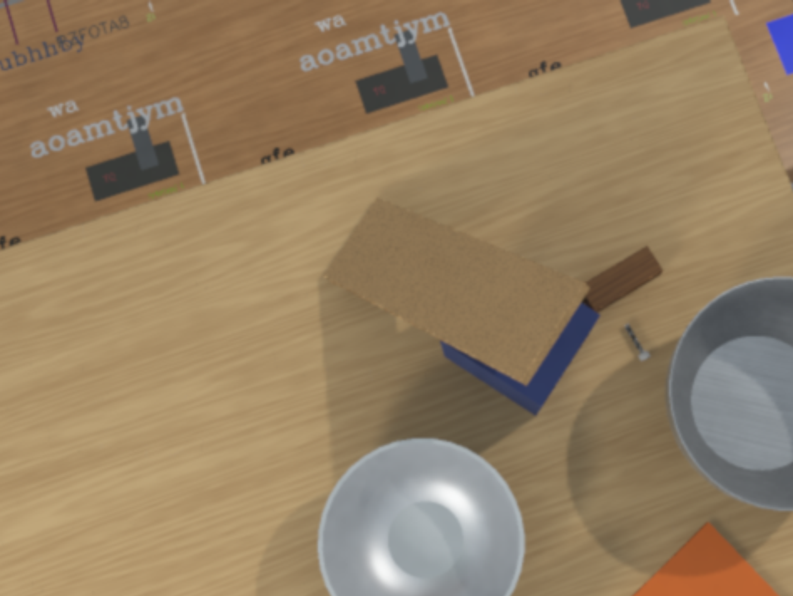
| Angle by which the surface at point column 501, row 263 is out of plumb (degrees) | 49 |
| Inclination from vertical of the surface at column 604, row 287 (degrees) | 90 |
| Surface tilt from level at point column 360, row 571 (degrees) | 50 |
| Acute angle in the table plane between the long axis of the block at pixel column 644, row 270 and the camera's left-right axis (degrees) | 30 |
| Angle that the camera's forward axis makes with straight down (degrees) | 11 |
